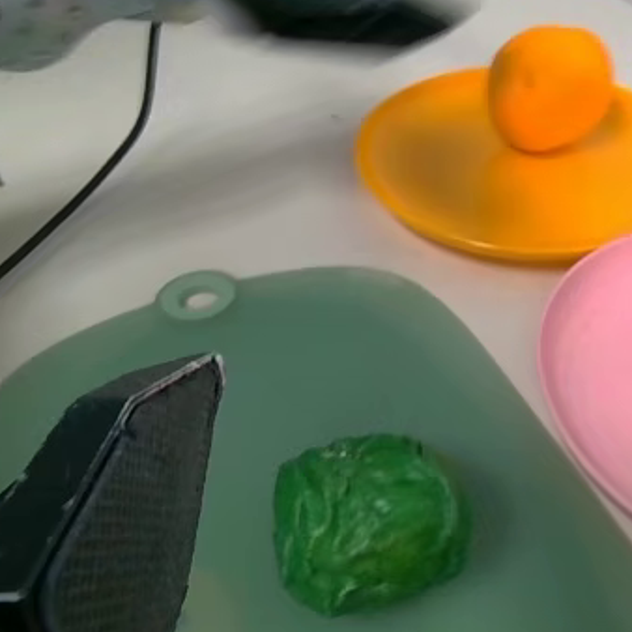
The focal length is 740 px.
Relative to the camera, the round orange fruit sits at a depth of 407 mm.
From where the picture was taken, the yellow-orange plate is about 416 mm away.
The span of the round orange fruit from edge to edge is 71 mm.
